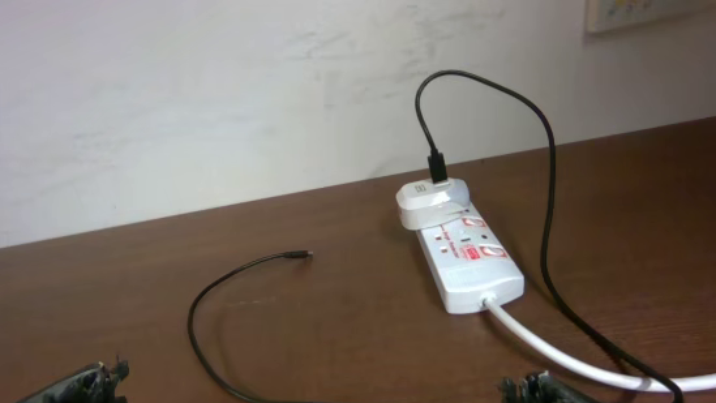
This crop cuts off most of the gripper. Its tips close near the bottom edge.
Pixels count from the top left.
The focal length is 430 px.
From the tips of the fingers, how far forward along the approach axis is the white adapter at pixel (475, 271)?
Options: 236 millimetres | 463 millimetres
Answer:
236 millimetres
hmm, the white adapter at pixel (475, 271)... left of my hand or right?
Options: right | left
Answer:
right
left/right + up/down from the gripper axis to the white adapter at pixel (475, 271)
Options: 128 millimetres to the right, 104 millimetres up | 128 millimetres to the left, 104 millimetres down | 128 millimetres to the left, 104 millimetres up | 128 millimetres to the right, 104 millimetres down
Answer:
128 millimetres to the right, 104 millimetres down
